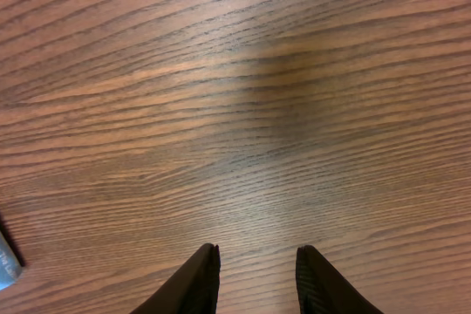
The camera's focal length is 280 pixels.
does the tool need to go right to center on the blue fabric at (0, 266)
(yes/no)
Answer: no
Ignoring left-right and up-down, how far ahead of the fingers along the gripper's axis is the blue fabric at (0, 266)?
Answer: approximately 0.109 m
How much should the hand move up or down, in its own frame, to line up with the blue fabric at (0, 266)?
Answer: down by 0.118 m
